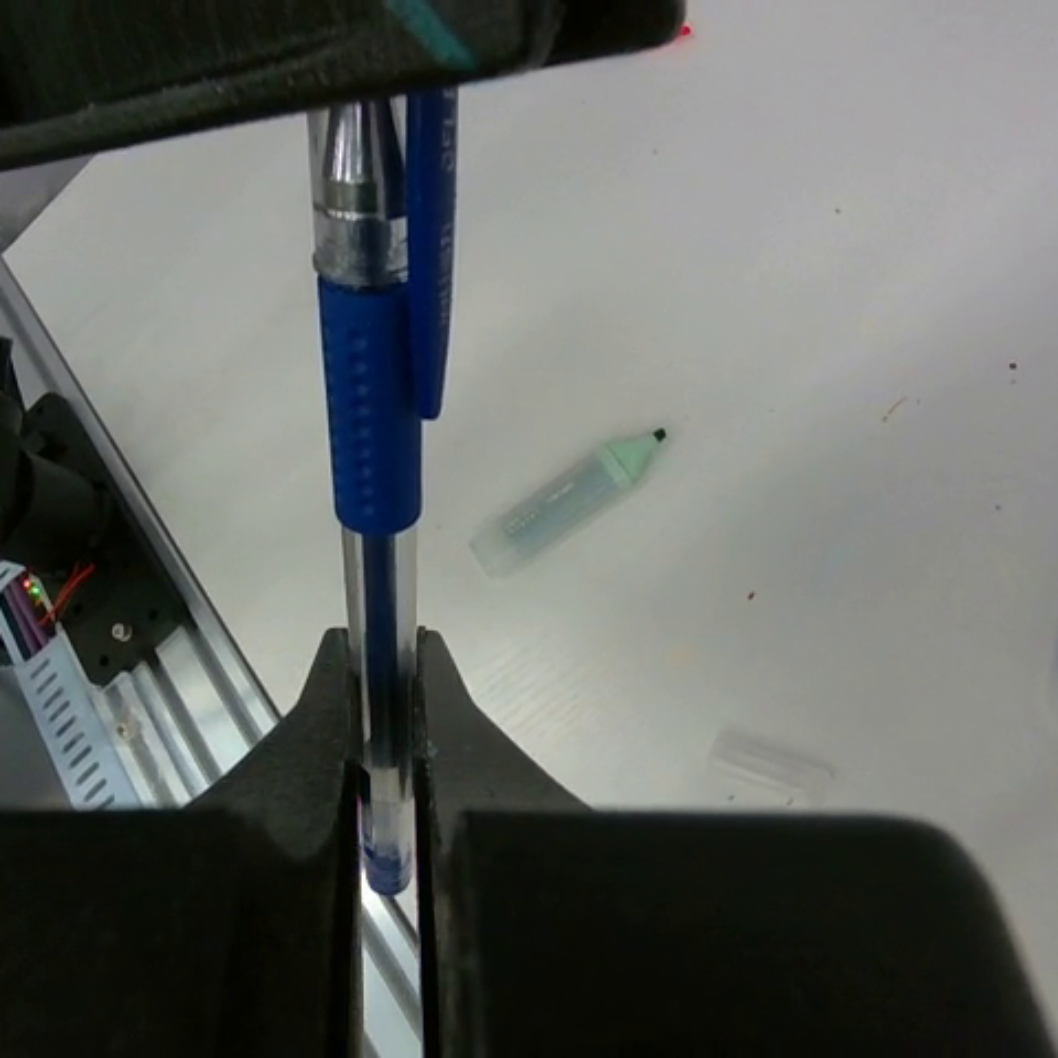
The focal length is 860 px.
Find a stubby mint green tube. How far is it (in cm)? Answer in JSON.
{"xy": [594, 483], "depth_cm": 39.1}
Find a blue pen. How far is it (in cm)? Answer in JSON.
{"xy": [384, 362], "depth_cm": 9.1}
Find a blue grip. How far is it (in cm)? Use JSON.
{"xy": [373, 424], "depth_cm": 9.5}
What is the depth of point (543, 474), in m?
0.412
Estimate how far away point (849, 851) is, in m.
0.034
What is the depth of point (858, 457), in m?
0.356
